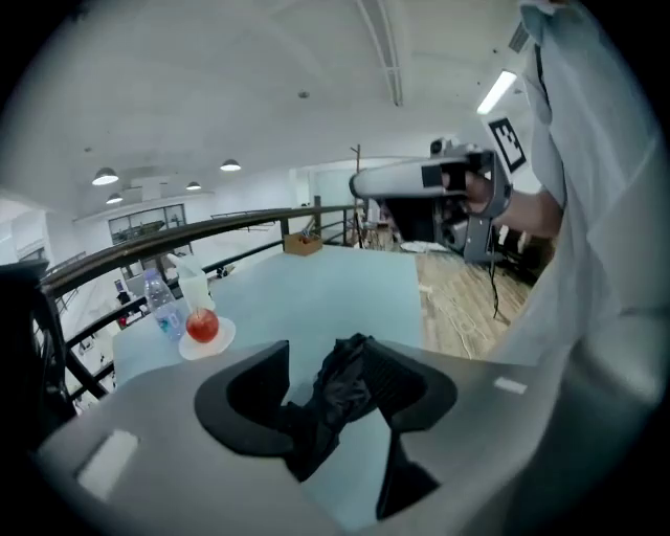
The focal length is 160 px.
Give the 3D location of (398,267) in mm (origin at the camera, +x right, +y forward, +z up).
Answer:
(346, 791, -14)

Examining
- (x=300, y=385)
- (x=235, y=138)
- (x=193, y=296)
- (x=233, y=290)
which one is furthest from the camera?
(x=235, y=138)

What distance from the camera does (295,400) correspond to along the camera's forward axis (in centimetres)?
22.5

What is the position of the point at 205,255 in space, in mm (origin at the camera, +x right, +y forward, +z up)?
(-6035, 6318, 424)

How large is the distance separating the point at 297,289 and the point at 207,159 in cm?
656.9

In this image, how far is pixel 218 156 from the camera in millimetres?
4045

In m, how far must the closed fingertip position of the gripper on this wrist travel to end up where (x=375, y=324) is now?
0.34

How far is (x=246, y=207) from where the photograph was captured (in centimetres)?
581.4

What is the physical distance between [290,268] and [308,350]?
512 mm

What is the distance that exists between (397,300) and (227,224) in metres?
0.91

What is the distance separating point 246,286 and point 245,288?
2.2cm

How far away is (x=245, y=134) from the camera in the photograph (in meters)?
3.44

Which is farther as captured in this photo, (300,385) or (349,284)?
(349,284)

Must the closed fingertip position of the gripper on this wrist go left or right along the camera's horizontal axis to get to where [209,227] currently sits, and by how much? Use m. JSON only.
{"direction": "left", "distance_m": 0.633}

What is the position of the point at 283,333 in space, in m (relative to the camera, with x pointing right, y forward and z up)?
(-0.129, 0.383, -0.180)

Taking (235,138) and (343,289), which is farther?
(235,138)

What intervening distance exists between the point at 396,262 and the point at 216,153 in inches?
249.41

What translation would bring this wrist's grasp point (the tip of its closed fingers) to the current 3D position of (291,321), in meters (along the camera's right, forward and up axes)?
(-0.125, 0.318, -0.110)

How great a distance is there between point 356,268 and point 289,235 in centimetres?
48.3

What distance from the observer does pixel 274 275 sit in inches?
27.88

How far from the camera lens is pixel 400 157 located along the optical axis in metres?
2.86

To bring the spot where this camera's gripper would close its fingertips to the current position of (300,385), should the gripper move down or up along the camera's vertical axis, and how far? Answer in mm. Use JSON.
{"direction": "down", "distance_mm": 177}

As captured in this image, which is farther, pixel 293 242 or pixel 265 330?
pixel 293 242

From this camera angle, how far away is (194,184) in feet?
15.31

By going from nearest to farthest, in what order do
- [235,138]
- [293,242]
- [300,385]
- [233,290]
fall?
[300,385], [233,290], [293,242], [235,138]

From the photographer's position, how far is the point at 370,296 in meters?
0.55

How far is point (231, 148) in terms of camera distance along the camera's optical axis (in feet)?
12.70
